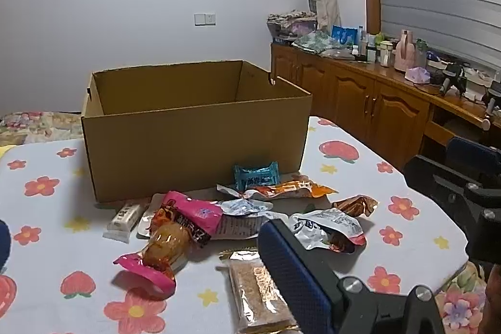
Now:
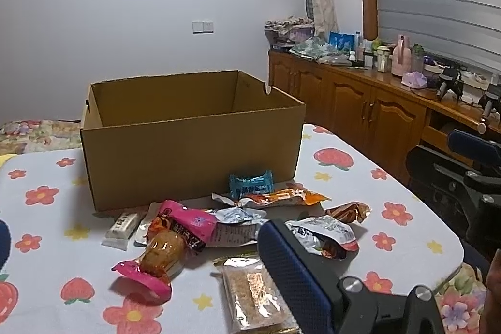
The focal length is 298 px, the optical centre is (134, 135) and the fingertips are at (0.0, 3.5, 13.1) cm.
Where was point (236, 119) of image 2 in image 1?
[241, 109]
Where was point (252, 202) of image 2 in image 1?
[258, 193]
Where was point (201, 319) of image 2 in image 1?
[206, 315]
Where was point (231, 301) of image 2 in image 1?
[237, 296]
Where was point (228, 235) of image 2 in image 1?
[234, 228]
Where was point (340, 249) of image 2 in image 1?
[348, 243]
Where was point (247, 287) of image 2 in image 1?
[254, 282]
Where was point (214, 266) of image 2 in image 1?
[219, 259]
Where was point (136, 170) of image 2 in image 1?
[138, 159]
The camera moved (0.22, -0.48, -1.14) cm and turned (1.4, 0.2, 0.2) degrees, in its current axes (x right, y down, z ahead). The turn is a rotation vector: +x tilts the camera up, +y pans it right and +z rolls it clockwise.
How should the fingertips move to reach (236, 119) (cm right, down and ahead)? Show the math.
Same point in image 1: (241, 109)
Lens distortion: small
Without the rotation = (241, 109) rotated by (-1.4, -0.2, -0.2) degrees = (240, 116)
Shift in x = 240 - 236 = 4 px, too small to triangulate
Depth: about 35.8 cm
Right of the camera: about 12.8 cm
Down from the camera: about -1.9 cm
Offset = (right, down, depth) - fingertips = (12.8, -1.9, 35.8) - (0.0, 3.5, 13.1) = (12.8, -5.4, 22.7) cm
Between the fingers? no
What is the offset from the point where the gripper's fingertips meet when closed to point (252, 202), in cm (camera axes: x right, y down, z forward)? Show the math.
Same point in image 1: (258, 193)
Lens distortion: too large to triangulate
Depth: about 34.0 cm
Right of the camera: about 14.5 cm
Down from the camera: about 8.3 cm
Offset = (right, down, depth) - fingertips = (14.5, 8.3, 34.0) - (0.0, 3.5, 13.1) = (14.5, 4.8, 20.9) cm
Between the fingers? no
